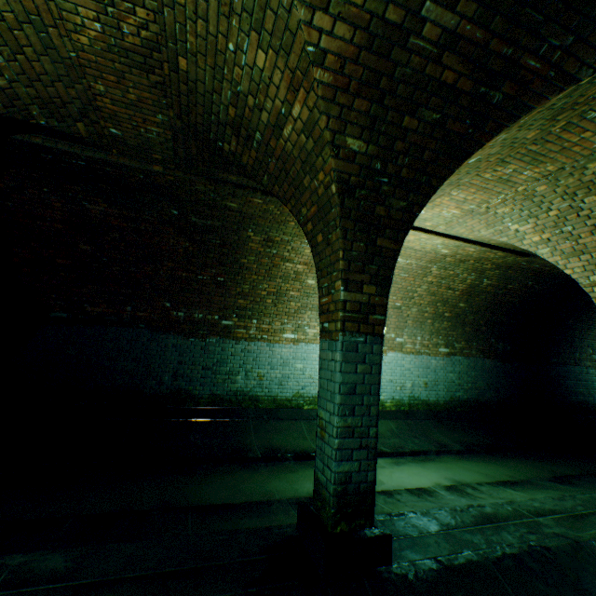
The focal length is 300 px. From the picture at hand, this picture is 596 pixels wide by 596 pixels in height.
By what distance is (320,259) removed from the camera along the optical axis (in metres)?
3.14

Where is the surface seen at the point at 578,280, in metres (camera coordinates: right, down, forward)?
(4.72, -0.29, 5.01)

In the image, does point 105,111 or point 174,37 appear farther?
point 105,111

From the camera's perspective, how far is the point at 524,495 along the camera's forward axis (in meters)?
4.65

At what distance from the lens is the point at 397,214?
2.84m

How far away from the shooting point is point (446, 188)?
15.3ft

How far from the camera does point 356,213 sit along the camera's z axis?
8.95 ft

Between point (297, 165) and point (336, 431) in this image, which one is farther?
point (297, 165)

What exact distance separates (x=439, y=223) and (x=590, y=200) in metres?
2.16

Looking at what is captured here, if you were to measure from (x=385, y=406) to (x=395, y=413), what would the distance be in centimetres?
34

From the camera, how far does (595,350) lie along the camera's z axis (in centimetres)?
1150

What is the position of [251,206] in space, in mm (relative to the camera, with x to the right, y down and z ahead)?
(-860, -1712, 5562)

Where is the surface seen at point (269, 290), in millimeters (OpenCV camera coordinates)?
(-713, -199, 7484)

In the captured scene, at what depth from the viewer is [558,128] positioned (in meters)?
3.38

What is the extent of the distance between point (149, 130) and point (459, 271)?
25.9 ft

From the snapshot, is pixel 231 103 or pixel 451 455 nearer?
pixel 231 103

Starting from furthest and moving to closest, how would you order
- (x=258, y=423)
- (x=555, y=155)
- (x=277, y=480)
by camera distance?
(x=258, y=423) → (x=277, y=480) → (x=555, y=155)

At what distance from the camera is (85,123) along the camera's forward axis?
3805 millimetres

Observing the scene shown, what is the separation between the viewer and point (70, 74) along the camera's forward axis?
123 inches

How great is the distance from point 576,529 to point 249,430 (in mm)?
5371

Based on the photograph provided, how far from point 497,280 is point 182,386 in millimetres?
9081

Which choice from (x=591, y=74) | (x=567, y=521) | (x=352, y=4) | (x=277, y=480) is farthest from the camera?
(x=277, y=480)

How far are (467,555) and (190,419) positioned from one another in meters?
5.53
